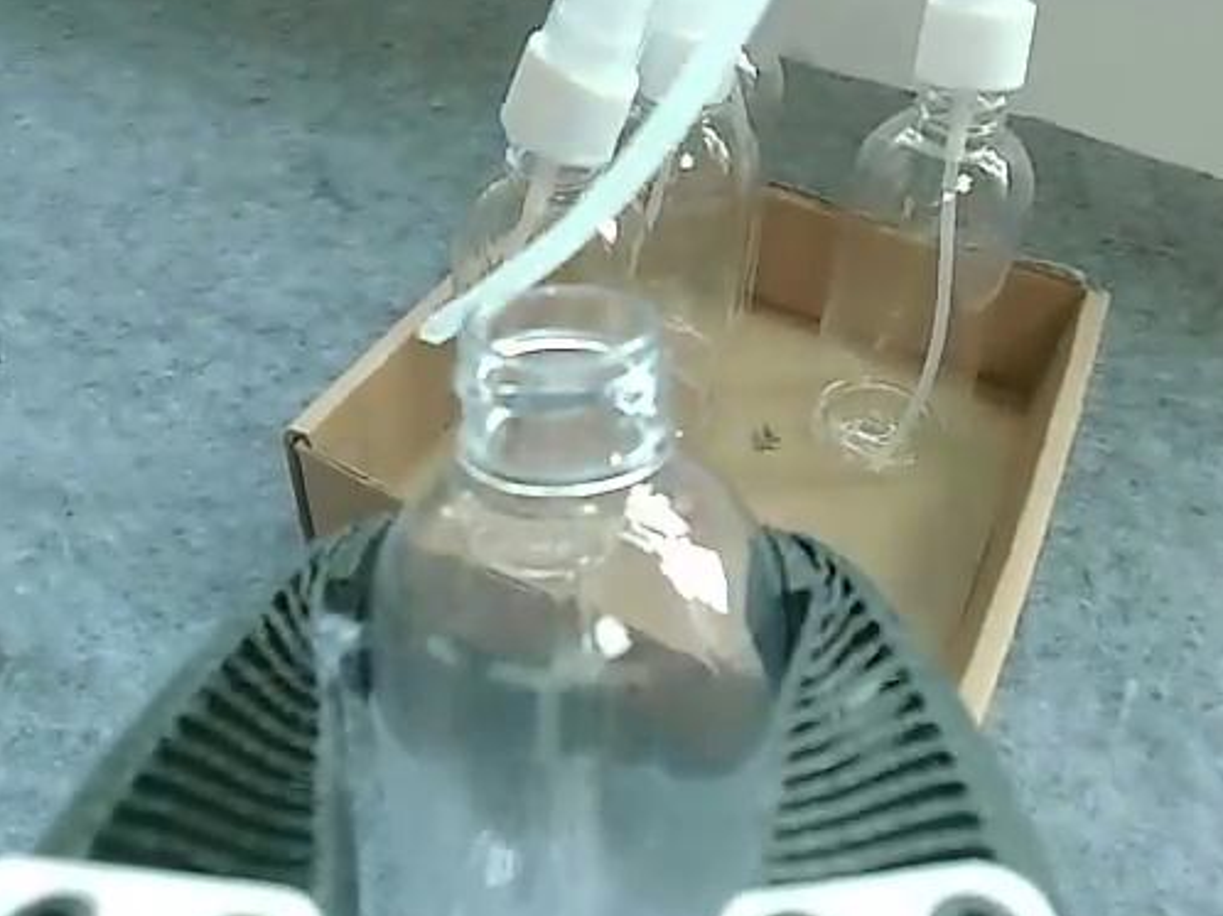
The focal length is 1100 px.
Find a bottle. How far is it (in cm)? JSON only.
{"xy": [575, 632], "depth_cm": 10.1}
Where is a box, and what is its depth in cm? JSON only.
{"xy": [954, 546], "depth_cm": 27.5}
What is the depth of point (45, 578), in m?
0.258
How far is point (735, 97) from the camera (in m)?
0.247
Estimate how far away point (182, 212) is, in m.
0.373
